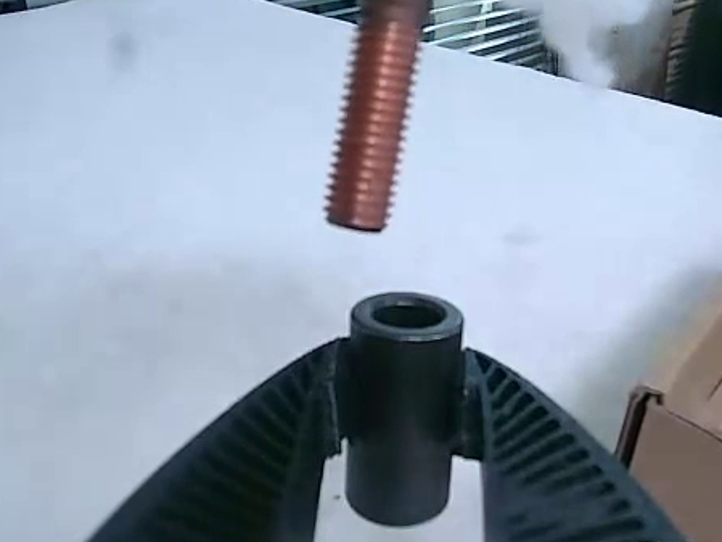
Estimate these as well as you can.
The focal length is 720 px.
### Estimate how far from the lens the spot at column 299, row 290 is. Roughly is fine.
0.26m.

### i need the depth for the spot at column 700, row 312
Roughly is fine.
0.18m.

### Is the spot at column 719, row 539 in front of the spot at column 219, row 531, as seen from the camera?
No.

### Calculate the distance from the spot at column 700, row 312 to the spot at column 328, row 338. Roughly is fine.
0.11m.

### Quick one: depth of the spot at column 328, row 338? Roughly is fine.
0.23m.

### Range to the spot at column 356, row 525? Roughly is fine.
0.17m.

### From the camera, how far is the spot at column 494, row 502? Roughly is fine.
0.09m.

